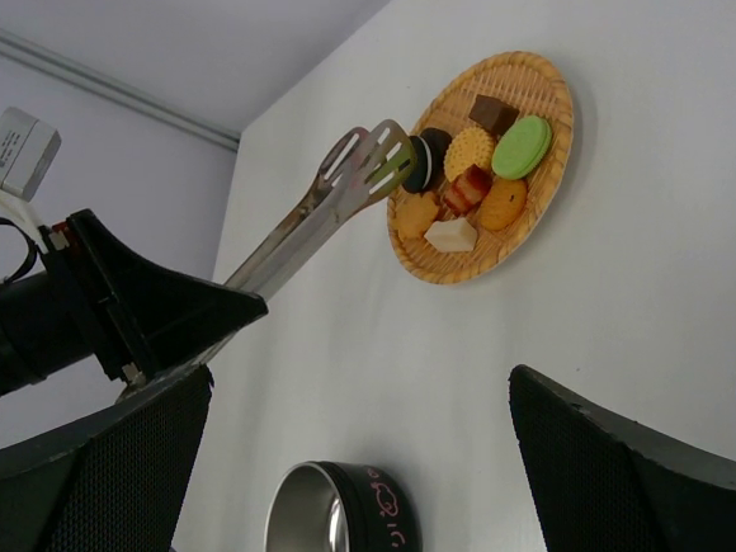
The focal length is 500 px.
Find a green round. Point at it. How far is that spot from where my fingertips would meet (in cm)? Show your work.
Where the fingertips would meet: at (356, 372), depth ≈ 14.9 cm
Green round: at (519, 151), depth ≈ 33.0 cm
Forward = object depth − fingertip depth = 33.0 − 14.9 = 18.1 cm
Right of the fingertips ≈ 10.4 cm
Down from the fingertips ≈ -12.2 cm
Distance = √(forward² + right² + down²) = √(18.1² + 10.4² + (-12.2)²) = 24.2 cm
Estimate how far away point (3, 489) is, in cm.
6.5
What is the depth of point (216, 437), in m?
0.697
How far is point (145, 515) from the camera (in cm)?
10.5
